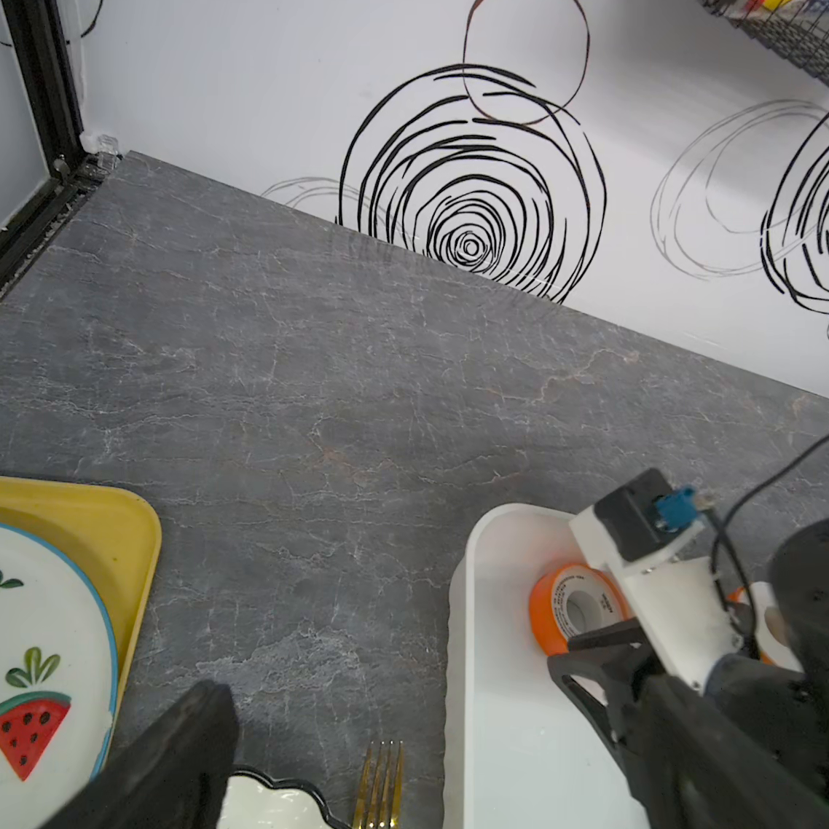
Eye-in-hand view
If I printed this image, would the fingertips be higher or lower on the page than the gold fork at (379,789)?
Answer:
higher
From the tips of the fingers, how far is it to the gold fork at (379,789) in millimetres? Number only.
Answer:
243
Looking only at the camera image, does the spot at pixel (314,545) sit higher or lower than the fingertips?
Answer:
higher
